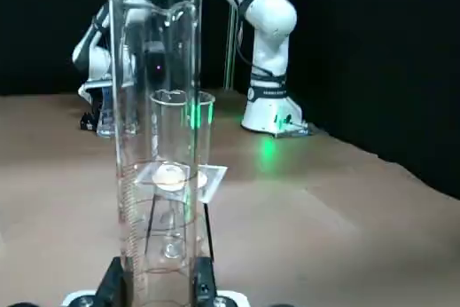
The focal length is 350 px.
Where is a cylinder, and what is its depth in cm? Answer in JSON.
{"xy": [155, 20], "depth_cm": 10.9}
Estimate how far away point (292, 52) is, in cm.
126.4
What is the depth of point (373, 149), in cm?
97.4
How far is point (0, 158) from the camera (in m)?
0.880
